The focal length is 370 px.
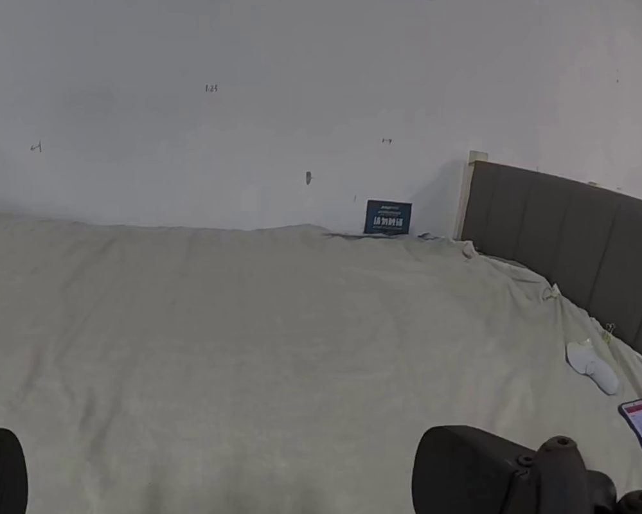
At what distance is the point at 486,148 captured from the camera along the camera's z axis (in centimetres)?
132.5

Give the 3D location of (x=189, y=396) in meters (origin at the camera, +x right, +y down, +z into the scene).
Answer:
(-0.149, 0.169, 0.392)

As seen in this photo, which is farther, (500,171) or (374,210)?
(374,210)

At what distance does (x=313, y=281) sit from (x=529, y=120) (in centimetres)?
122.3

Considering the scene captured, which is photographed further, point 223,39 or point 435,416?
point 223,39

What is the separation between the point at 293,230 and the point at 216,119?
440 mm

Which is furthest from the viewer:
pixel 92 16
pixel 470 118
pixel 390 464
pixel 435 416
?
pixel 470 118

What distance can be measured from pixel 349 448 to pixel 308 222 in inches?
37.69

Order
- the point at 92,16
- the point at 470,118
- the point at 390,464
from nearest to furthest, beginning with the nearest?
the point at 390,464 → the point at 92,16 → the point at 470,118

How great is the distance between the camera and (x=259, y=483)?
30.4 cm

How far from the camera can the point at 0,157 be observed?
92.7 cm

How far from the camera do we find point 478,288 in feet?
2.747

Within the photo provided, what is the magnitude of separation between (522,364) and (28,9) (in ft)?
5.607

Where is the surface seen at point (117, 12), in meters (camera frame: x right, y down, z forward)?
(-0.617, -0.828, 0.890)

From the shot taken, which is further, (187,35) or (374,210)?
(374,210)

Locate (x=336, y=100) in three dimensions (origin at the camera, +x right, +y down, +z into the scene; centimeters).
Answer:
(7.1, -51.9, 116.0)

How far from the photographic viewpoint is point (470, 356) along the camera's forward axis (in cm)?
56.4

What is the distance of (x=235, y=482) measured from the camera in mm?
299

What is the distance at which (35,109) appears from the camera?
0.916 meters

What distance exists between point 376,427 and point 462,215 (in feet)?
3.517

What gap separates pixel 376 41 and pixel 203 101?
63.2 cm

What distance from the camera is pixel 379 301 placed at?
71.8 cm

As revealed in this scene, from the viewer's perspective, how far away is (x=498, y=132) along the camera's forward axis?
1317 millimetres
